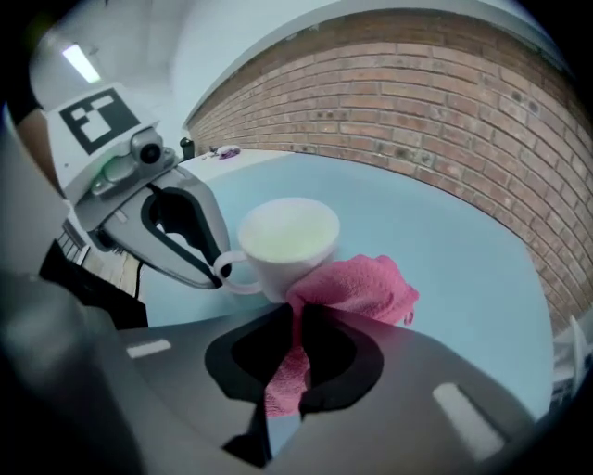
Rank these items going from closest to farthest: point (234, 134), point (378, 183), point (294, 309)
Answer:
point (294, 309) < point (378, 183) < point (234, 134)

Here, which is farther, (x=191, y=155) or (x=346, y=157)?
(x=191, y=155)

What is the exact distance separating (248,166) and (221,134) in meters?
1.287

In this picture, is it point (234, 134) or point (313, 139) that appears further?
point (234, 134)

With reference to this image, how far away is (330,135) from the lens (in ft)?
1.905

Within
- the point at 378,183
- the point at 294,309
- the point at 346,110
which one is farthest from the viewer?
the point at 346,110

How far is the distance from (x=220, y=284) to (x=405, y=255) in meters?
0.243

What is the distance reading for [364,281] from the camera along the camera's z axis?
0.307ft

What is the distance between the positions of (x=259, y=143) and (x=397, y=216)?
3.608 feet

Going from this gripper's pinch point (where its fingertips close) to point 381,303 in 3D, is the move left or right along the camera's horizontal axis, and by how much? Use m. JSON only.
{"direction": "right", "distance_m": 0.070}

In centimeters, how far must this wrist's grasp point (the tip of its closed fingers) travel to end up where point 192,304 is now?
14.1

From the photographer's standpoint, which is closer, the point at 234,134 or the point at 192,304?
the point at 192,304

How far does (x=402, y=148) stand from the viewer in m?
0.408

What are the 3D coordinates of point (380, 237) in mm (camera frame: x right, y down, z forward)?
(137, 3, 219)

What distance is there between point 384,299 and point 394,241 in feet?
0.507

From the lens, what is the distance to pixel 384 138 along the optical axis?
0.435 meters

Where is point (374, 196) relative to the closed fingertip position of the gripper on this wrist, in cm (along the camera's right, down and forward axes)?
(19.9, -15.6, 22.0)

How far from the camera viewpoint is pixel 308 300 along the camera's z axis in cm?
10.0

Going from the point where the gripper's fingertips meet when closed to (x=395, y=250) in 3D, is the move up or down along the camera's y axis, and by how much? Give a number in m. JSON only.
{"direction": "up", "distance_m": 0.030}

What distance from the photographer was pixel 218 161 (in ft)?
2.677

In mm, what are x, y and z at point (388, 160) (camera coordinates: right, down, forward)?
(360, -305, 471)

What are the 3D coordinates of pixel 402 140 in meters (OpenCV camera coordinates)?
(0.383, -0.357, 0.391)

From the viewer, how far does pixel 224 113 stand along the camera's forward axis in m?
1.045

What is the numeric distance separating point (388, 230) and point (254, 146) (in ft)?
3.956

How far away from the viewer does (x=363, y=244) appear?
8.28 inches

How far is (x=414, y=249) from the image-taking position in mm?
194

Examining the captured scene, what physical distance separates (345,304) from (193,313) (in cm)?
17.7
